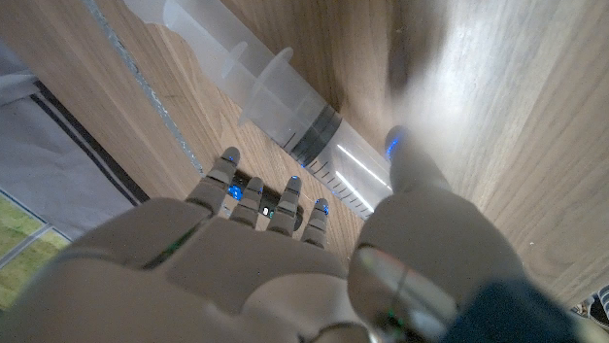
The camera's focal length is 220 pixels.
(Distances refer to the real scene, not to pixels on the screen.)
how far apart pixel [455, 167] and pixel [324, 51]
around 12.7 centimetres
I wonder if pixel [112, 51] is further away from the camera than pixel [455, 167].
yep
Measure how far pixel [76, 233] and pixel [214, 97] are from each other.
around 40.9 centimetres
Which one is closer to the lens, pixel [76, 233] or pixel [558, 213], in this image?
pixel [558, 213]
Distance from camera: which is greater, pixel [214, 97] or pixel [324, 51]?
pixel [214, 97]
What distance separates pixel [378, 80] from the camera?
around 15.1 centimetres
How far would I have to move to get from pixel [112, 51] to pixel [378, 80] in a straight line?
around 28.2 centimetres
